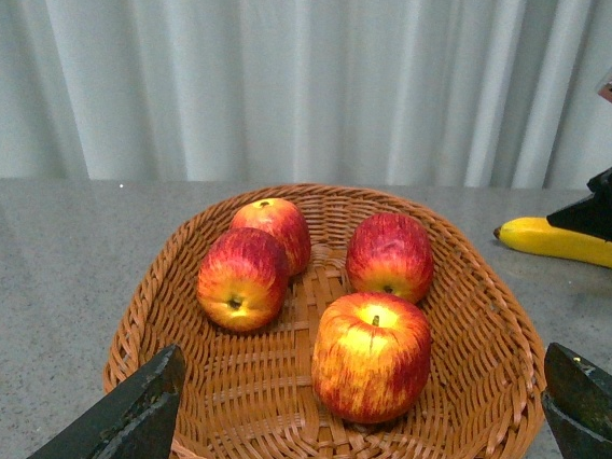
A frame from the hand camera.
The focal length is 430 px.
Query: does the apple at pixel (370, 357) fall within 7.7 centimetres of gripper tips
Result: No.
